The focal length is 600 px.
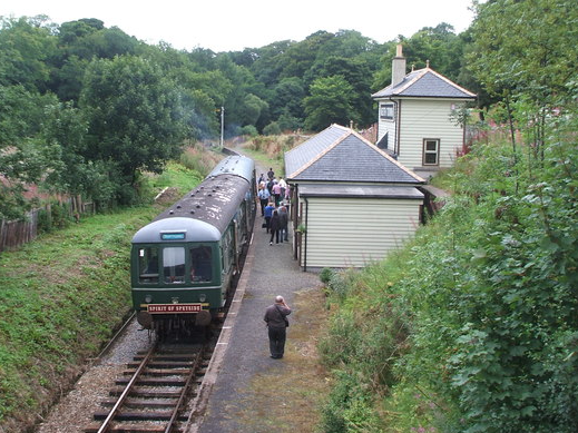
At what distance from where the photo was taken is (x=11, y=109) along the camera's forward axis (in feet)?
41.5

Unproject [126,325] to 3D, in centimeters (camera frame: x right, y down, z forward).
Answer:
(-384, 258, 1413)

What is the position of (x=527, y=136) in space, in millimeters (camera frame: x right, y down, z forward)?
(2959, -996, 7593)

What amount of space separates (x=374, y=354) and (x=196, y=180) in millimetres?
25928

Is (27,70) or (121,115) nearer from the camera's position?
(121,115)

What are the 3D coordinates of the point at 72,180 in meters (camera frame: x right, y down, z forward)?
(-7.51, -1.24, 20.80)

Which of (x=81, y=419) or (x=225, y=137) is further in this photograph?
(x=225, y=137)

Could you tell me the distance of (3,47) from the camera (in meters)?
15.4

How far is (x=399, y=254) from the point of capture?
14003 millimetres

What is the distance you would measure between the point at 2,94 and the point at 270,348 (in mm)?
7608

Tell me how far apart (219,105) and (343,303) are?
52.3 m

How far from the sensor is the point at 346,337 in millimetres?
10971

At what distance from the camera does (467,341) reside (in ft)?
15.3

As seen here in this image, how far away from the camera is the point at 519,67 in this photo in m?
11.3

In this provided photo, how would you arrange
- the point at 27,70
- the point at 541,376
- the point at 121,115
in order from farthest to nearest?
1. the point at 27,70
2. the point at 121,115
3. the point at 541,376

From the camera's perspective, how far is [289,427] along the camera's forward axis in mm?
8769

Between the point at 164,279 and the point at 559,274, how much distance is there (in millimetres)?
8945

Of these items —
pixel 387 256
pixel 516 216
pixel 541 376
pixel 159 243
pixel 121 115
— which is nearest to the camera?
pixel 541 376

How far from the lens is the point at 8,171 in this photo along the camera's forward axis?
40.7ft

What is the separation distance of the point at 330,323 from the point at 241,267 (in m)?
6.12

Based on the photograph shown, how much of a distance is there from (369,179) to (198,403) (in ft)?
33.6

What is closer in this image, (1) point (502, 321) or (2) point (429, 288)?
(1) point (502, 321)

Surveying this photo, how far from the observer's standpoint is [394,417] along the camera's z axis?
8037 millimetres
